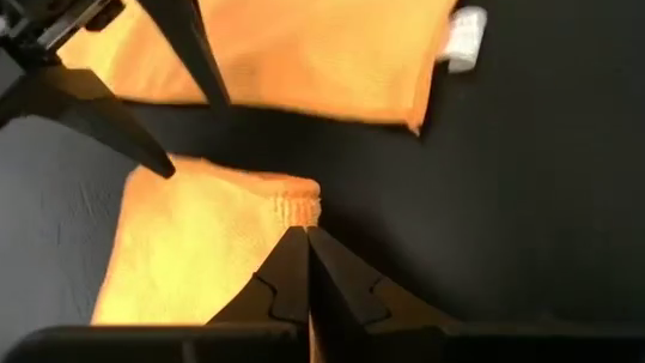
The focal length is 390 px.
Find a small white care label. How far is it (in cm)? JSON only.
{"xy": [468, 19], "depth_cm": 15.9}
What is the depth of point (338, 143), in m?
0.186
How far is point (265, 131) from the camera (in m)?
0.210
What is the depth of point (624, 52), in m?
0.139
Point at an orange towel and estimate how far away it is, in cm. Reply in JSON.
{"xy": [328, 28], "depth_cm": 19.0}
